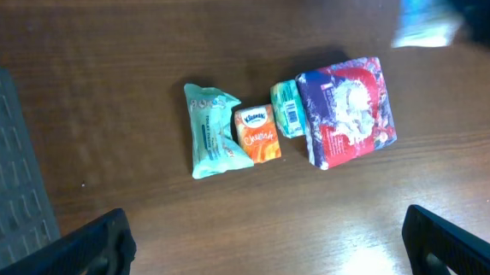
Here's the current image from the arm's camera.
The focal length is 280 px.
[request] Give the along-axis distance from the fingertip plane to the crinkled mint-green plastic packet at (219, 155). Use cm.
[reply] 23.0 centimeters
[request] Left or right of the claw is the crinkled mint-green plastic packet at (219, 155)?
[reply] Left
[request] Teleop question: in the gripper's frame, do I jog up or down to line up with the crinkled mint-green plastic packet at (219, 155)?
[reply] Down
